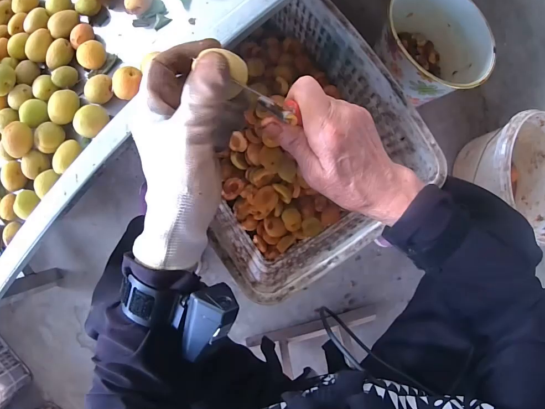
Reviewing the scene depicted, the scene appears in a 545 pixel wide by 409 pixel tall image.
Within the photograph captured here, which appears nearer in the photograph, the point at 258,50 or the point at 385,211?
the point at 385,211

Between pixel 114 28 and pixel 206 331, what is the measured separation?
363mm

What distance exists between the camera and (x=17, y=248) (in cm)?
29.9

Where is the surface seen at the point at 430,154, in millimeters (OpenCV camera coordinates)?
(243, -74, 480)

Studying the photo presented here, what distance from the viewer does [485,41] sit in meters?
0.50

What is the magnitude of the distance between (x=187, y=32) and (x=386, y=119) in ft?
1.16

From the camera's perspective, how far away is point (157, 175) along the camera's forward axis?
0.725 ft

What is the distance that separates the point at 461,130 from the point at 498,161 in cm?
22.5

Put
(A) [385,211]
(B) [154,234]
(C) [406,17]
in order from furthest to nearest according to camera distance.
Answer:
(C) [406,17] → (A) [385,211] → (B) [154,234]

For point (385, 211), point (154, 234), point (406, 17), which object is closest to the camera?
point (154, 234)

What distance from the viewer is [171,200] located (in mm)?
222

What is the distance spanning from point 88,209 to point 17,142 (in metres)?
0.45

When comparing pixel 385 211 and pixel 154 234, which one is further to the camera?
pixel 385 211

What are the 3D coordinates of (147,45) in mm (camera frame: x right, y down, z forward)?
(-141, -183, 341)

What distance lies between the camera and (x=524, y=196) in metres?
0.68

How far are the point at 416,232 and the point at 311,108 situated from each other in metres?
0.13

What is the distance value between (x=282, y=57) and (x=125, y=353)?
23.52 inches

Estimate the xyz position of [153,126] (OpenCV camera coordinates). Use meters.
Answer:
(-0.078, -0.052, 0.213)

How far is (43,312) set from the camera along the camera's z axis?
765 mm

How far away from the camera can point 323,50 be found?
1.914 ft

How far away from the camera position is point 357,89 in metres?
0.56

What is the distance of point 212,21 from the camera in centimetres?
34.3
